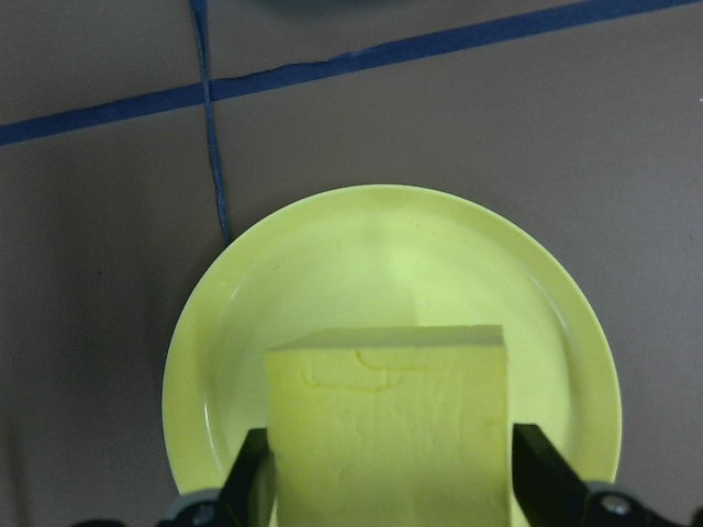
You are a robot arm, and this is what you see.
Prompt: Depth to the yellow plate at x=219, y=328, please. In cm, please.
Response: approx. 24.5 centimeters

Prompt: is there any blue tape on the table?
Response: Yes, there are strips of blue tape on the table.

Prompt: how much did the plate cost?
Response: I can't tell the plate's price from a photo.

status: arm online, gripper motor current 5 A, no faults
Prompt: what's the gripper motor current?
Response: 5 A

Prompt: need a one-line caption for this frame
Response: A gripper holds a yellow block over a round yellow plate on a grey surface.

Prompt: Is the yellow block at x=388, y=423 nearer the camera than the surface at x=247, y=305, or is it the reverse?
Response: the yellow block at x=388, y=423

